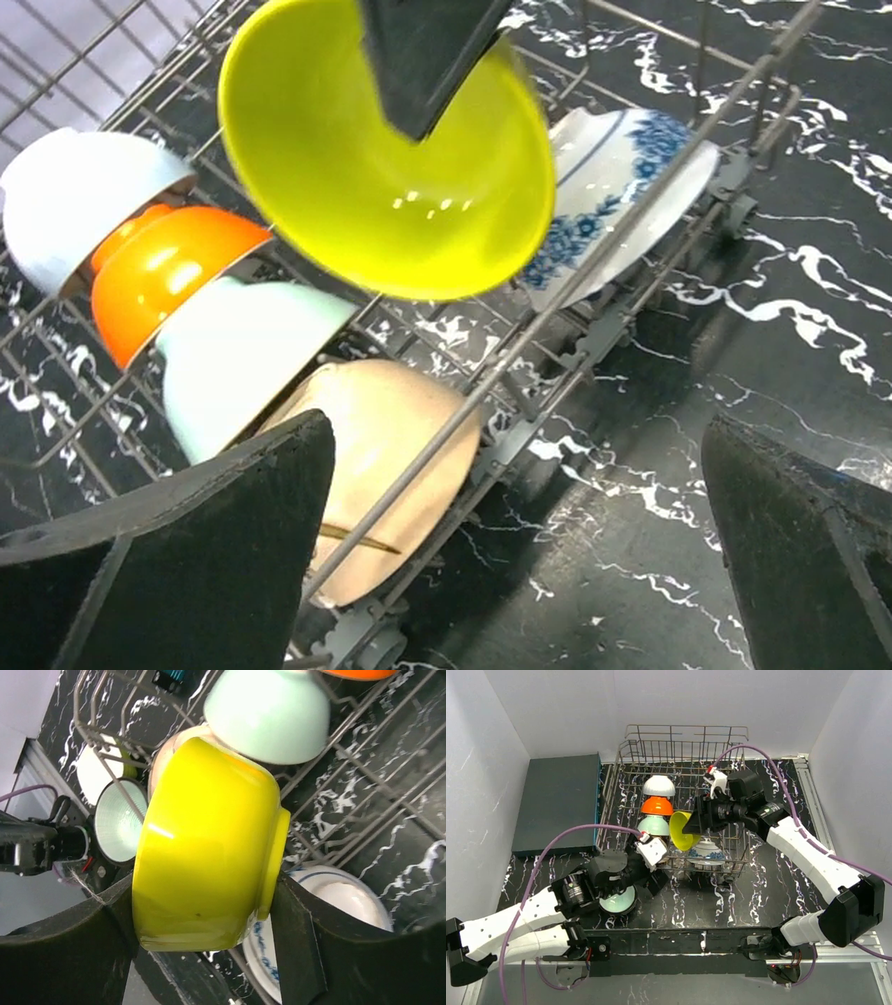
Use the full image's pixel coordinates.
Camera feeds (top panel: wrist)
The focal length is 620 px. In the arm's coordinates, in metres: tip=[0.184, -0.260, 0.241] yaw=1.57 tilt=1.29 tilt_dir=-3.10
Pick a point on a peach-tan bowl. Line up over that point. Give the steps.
Peach-tan bowl: at (388, 460)
Spot straight below the gripper: (587, 539)
Offset right in the picture ~ -0.068 m
Offset up in the picture ~ 0.015 m
Picture right, in the arm's axes = (cos(yaw), sin(yaw)) = (cos(1.57), sin(1.57)) = (0.001, 1.000)
Picture up, in the arm's axes = (-sin(yaw), cos(yaw)) = (-1.000, 0.001)
Move = offset right * picture right + offset up * picture up = -0.068 * (0.001, 1.000) + 0.015 * (-1.000, 0.001) = (-0.015, -0.068) m
New position = tip + move = (0.184, -0.260) + (-0.015, -0.068) = (0.169, -0.328) m
Length of the move = sqrt((-0.015)**2 + (-0.068)**2) = 0.070 m
Lined up already (within 0.02 m)? 0.070 >= 0.02, so no
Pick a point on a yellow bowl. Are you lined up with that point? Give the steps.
Yellow bowl: at (359, 187)
Spot straight below the gripper: (587, 539)
Offset right in the picture ~ -0.071 m
Offset up in the picture ~ 0.112 m
Picture right, in the arm's axes = (cos(yaw), sin(yaw)) = (cos(1.57), sin(1.57)) = (0.001, 1.000)
Picture up, in the arm's axes = (-sin(yaw), cos(yaw)) = (-1.000, 0.001)
Move = offset right * picture right + offset up * picture up = -0.071 * (0.001, 1.000) + 0.112 * (-1.000, 0.001) = (-0.112, -0.071) m
New position = tip + move = (0.184, -0.260) + (-0.112, -0.071) = (0.072, -0.331) m
Length of the move = sqrt((-0.112)**2 + (-0.071)**2) = 0.133 m
Lined up (within 0.02 m)? 0.133 >= 0.02, so no
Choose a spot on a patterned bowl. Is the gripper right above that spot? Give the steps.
Patterned bowl: at (620, 187)
Spot straight below the gripper: (587, 539)
Offset right in the picture ~ 0.030 m
Offset up in the picture ~ 0.121 m
Picture right, in the arm's axes = (cos(yaw), sin(yaw)) = (cos(1.57), sin(1.57)) = (0.001, 1.000)
Picture up, in the arm's axes = (-sin(yaw), cos(yaw)) = (-1.000, 0.001)
Move = offset right * picture right + offset up * picture up = 0.030 * (0.001, 1.000) + 0.121 * (-1.000, 0.001) = (-0.121, 0.030) m
New position = tip + move = (0.184, -0.260) + (-0.121, 0.030) = (0.063, -0.230) m
Length of the move = sqrt((-0.121)**2 + 0.030**2) = 0.125 m
Lined up (within 0.02 m)? 0.125 >= 0.02, so no
